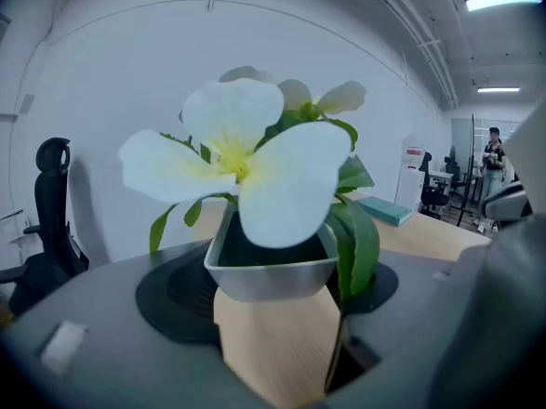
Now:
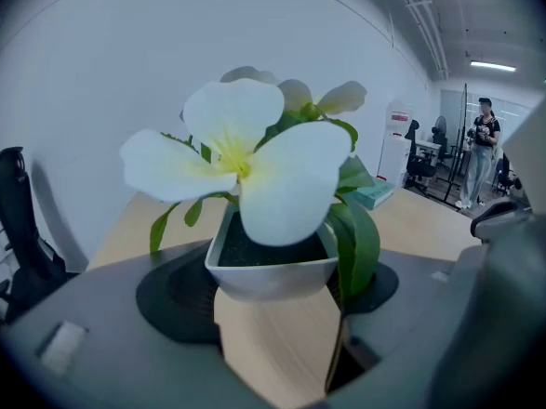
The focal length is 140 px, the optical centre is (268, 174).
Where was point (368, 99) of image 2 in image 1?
[386, 137]
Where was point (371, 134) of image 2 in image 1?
[388, 168]
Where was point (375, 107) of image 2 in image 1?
[392, 143]
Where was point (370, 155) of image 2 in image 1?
[388, 187]
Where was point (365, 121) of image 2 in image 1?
[383, 156]
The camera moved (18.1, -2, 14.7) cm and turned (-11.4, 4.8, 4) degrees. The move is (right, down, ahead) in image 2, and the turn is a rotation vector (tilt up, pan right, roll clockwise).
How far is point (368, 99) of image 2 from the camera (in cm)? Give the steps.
Same point in image 1: (386, 137)
Lens distortion: too large to triangulate
Depth by eye ≈ 107.6 cm
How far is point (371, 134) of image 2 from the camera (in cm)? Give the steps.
Same point in image 1: (388, 168)
Lens distortion: too large to triangulate
Depth by eye ≈ 124.8 cm
